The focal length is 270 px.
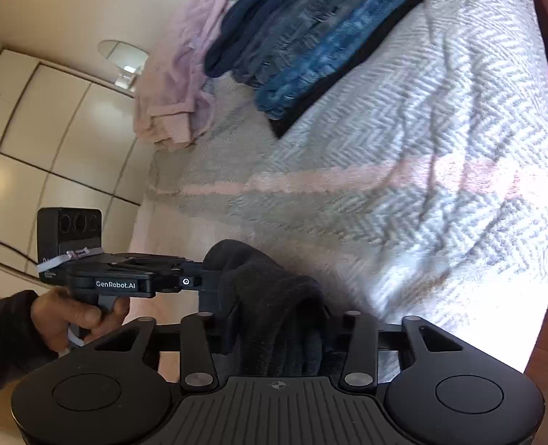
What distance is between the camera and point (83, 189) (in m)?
1.625

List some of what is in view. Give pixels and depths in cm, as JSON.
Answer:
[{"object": "grey-and-pink herringbone bedspread", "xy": [406, 188], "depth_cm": 15.3}]

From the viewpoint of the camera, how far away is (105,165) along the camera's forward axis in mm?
1668

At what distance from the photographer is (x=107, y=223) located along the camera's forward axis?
5.828 feet

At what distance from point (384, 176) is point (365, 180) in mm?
18

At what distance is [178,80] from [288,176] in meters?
0.501

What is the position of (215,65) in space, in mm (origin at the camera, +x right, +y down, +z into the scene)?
(-65, -175, 260)

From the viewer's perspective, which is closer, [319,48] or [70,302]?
[70,302]

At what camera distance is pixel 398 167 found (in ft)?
0.535

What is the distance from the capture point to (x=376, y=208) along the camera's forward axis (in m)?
0.171

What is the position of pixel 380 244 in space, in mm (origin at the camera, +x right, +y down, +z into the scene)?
(67, 14, 161)

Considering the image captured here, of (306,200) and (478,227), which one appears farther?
(306,200)

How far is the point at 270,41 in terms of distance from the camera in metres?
0.247

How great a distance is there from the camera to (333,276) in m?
0.190

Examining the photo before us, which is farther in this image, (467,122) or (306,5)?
(306,5)

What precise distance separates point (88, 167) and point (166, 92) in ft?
4.832

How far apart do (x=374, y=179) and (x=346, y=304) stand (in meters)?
0.088

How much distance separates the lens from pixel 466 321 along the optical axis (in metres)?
0.106
